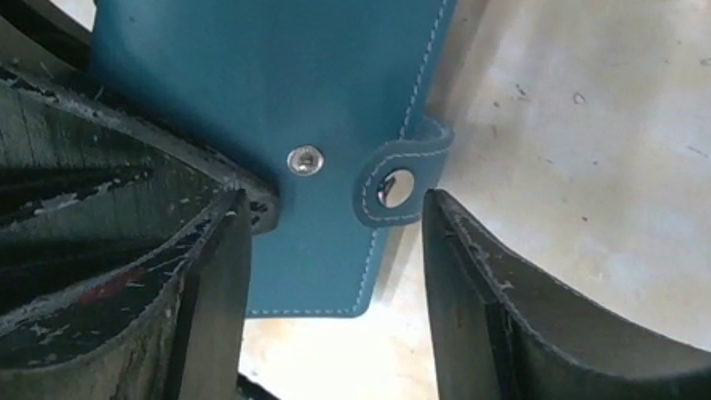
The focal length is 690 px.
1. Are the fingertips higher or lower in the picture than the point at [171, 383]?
Higher.
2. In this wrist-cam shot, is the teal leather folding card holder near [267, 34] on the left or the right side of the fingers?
Left.
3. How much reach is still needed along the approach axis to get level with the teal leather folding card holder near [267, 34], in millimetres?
About 22 mm.
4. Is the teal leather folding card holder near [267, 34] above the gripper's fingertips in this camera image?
Yes.
